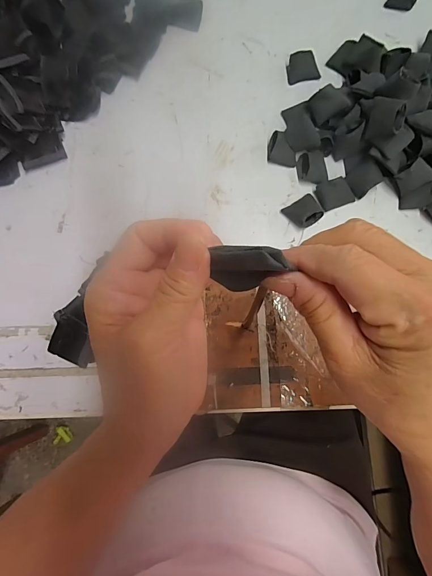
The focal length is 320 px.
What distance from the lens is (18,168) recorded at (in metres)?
0.407

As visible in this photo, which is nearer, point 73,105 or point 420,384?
point 420,384

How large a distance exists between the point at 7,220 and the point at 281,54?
439 millimetres

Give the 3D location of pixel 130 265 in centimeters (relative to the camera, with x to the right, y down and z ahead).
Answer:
(-4.1, -1.1, 15.5)

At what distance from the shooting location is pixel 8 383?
35.9 centimetres

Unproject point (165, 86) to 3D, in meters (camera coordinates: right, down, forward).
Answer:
(-0.071, -0.280, 0.448)

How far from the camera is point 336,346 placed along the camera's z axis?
144 mm

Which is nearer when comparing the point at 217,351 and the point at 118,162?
the point at 217,351

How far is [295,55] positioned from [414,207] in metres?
0.264

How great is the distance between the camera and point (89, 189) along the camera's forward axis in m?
0.410

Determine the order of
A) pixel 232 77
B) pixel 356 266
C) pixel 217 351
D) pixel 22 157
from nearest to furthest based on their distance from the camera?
1. pixel 356 266
2. pixel 217 351
3. pixel 22 157
4. pixel 232 77

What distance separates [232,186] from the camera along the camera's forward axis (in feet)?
1.363

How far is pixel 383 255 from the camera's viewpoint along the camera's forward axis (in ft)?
0.443

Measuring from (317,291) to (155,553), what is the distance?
267mm

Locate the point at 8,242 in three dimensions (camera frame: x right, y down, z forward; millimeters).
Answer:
(-255, -56, 396)

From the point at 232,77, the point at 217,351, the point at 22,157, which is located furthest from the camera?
the point at 232,77

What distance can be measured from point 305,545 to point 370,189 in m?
0.403

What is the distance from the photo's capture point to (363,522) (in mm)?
371

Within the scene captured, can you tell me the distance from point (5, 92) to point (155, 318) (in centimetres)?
39.4

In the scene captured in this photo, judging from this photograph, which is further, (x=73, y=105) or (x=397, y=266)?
(x=73, y=105)

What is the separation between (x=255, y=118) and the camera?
442 millimetres

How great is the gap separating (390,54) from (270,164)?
8.84 inches

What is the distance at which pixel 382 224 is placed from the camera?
0.412 m
